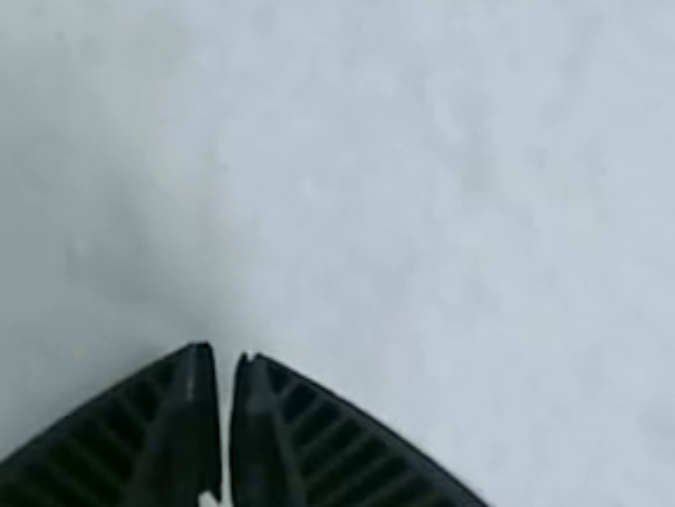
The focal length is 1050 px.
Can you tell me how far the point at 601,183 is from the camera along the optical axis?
133mm

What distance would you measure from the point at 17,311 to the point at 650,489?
0.277 ft

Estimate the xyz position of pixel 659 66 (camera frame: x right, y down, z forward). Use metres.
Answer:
(0.040, -0.023, 0.132)

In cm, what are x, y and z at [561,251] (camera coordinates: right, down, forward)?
(2.8, 0.0, 13.4)

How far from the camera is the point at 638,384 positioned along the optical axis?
0.455ft

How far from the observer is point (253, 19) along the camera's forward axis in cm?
12.3

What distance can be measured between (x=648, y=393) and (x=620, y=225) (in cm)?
2.3

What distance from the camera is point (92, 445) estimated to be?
10.9 cm

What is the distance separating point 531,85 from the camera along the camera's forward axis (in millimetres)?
130

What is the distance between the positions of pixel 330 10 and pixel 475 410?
53mm

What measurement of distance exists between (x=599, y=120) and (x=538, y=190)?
1.1cm

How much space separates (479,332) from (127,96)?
53 millimetres

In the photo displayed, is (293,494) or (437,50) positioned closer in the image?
(293,494)

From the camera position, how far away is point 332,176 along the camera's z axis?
128 millimetres

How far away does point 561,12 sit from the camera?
0.422 feet

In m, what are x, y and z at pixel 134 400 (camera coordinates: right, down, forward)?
(-0.022, 0.016, 0.115)

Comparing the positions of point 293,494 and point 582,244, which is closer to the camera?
point 293,494

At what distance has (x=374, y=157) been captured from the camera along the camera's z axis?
128mm

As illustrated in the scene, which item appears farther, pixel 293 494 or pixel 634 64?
pixel 634 64

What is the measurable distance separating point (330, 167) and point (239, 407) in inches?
1.22

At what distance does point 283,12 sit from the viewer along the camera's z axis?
12.3cm
